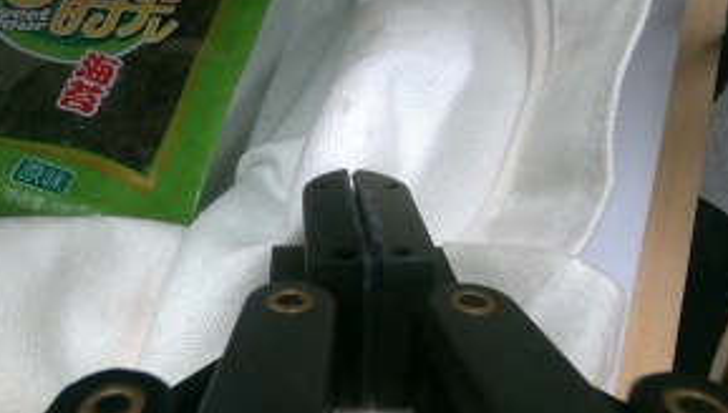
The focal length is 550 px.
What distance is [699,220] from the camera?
37.5 centimetres

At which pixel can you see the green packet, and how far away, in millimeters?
(44, 69), 138 millimeters

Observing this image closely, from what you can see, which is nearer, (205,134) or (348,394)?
(348,394)

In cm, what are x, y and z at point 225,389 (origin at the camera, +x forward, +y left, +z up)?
(5.9, 1.5, -2.0)

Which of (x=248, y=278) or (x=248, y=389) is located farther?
(x=248, y=278)

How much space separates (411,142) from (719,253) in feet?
0.961

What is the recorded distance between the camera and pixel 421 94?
0.481 feet

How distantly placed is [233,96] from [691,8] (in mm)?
215

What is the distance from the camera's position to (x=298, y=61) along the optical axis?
0.582ft

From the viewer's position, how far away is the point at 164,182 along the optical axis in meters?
0.133

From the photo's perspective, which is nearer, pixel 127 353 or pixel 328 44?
pixel 127 353

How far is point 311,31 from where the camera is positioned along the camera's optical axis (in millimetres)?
181

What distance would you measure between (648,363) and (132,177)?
0.178m

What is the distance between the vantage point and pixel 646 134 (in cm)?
21.8

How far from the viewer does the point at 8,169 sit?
4.86 inches

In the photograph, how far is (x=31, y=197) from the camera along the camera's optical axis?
12.2 centimetres

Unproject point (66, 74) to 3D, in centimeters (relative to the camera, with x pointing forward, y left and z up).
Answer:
(13.9, 7.9, 3.5)

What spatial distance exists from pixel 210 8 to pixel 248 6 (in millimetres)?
11
